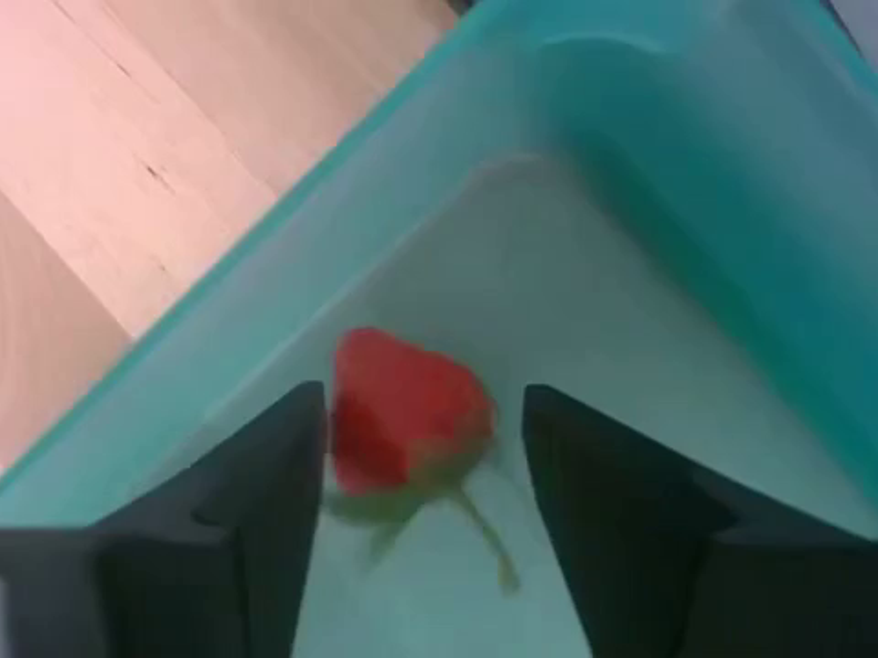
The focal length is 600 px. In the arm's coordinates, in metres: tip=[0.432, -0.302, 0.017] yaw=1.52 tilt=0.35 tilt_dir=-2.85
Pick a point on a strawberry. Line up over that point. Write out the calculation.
Strawberry: at (412, 426)
Spot straight below the gripper: (423, 415)
Error right in the image ≈ -0.002 m
Error up in the image ≈ -0.002 m
Image right, in the arm's axes = (cos(yaw), sin(yaw)) = (cos(1.52), sin(1.52)) = (0.051, 0.999)
Image up, in the arm's axes = (-sin(yaw), cos(yaw)) = (-0.999, 0.051)
Move = error right * image right + error up * image up = -0.002 * (0.051, 0.999) + (-0.002) * (-0.999, 0.051) = (0.002, -0.002) m
New position = tip + move = (0.432, -0.302) + (0.002, -0.002) = (0.434, -0.304) m
Length of the move = sqrt(0.002^2 + (-0.002)^2) = 0.003 m
Lined up before the move (within 0.02 m)? 0.003 < 0.02, so yes
